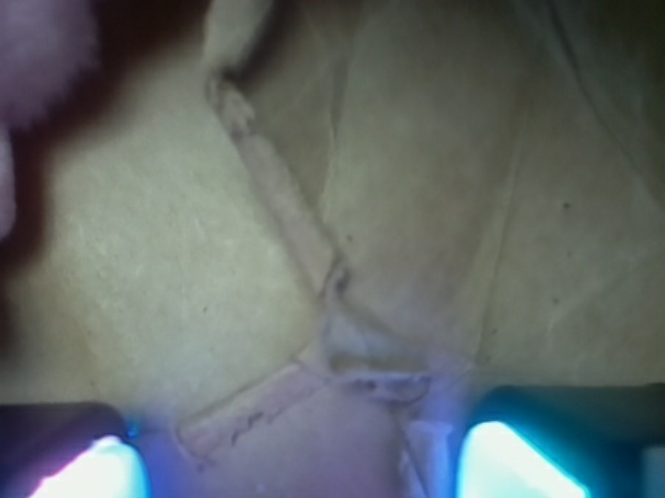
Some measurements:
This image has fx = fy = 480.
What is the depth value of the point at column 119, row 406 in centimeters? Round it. 6 centimetres.
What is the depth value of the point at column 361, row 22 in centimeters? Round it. 7 centimetres.
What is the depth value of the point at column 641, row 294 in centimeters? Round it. 7 centimetres.
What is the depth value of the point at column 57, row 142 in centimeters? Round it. 7 centimetres.
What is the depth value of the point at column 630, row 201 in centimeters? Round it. 7 centimetres.
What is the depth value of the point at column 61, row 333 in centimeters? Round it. 6 centimetres.
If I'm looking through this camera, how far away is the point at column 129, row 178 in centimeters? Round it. 7 centimetres.
